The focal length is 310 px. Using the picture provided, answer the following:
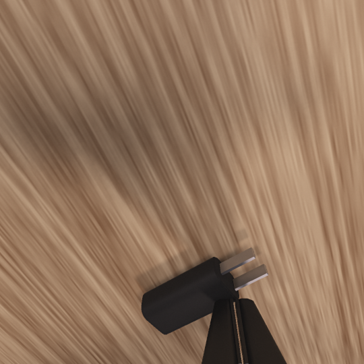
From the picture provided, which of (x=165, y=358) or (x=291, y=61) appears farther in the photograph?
(x=165, y=358)

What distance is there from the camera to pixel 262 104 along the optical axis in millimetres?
116

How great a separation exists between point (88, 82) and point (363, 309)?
18.5cm

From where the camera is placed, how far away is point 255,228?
0.144 metres

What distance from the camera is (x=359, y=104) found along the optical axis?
0.116 metres

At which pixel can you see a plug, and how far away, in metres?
(198, 292), 0.142 metres

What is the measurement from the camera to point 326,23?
10.3 centimetres

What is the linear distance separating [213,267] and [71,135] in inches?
3.32

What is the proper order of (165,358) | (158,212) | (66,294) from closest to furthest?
(158,212) < (66,294) < (165,358)

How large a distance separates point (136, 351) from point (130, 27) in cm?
17.6

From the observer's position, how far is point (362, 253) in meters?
0.152

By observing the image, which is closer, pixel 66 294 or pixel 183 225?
pixel 183 225

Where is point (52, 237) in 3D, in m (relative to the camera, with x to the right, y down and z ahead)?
(-0.060, 0.026, 0.147)

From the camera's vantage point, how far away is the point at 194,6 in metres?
0.101

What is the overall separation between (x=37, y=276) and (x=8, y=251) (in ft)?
0.062

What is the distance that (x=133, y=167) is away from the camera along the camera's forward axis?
5.10 inches

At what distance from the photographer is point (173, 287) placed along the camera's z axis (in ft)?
0.488

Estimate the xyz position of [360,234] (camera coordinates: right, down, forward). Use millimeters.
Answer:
(87, 25, 146)
